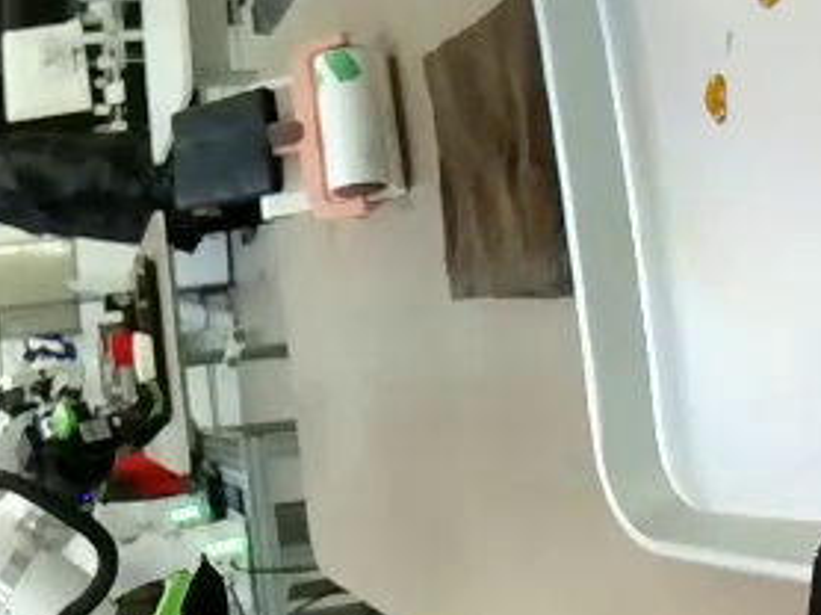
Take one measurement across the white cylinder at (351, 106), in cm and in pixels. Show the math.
Physical size ≈ 10.6 cm
Edge pixels: (345, 47), (360, 194)
Size in the image = √((360 - 345)² + (194 - 47)²) = 148 px
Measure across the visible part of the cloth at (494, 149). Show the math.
Physical size ≈ 15.7 cm
Edge pixels: (480, 20), (511, 297)
Size in the image = √((511 - 480)² + (297 - 20)²) = 279 px
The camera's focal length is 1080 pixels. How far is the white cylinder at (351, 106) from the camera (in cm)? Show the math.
Distance from the camera = focal length · physical size / size in the image = 1080 · 10.6 / 148 = 77.4 cm
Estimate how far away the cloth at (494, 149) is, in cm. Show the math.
Distance from the camera = focal length · physical size / size in the image = 1080 · 15.7 / 279 = 60.8 cm
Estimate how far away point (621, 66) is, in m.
0.471
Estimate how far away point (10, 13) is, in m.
6.237
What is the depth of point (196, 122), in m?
0.810
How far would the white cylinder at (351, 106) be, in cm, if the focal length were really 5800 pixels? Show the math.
Distance from the camera = focal length · physical size / size in the image = 5800 · 10.6 / 148 = 415.4 cm
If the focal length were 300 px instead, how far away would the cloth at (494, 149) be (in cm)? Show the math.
Distance from the camera = focal length · physical size / size in the image = 300 · 15.7 / 279 = 16.9 cm
